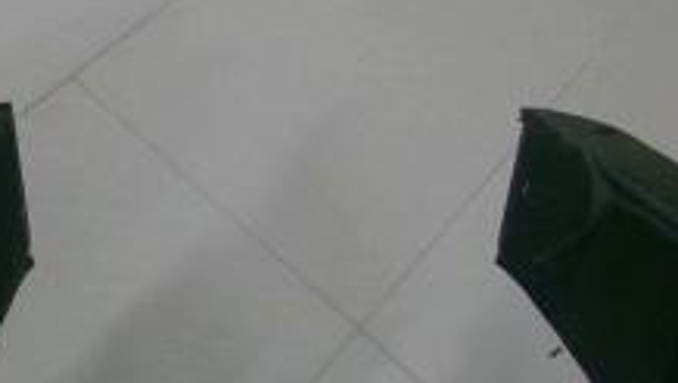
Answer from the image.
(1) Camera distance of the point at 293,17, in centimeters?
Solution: 18.0 cm.
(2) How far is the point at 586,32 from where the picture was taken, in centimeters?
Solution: 19.6 cm.
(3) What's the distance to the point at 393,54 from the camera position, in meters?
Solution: 0.181 m.
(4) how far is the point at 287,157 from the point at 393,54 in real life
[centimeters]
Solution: 4.3 cm.
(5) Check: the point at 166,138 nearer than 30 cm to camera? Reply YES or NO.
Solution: YES.
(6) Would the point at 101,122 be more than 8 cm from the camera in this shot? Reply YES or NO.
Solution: YES.
